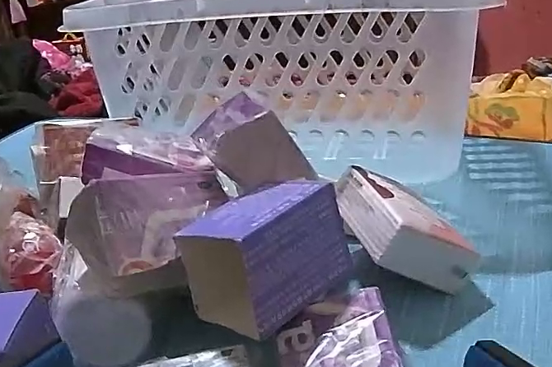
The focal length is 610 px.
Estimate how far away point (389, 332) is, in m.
0.206
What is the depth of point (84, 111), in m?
1.219
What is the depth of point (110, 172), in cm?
28.0
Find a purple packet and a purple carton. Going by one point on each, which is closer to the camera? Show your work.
Purple packet: at (119, 148), depth ≈ 27.9 cm
Purple carton: at (270, 252), depth ≈ 21.2 cm
Compare the depths: 21.2 < 27.9
Closer to the camera: purple carton
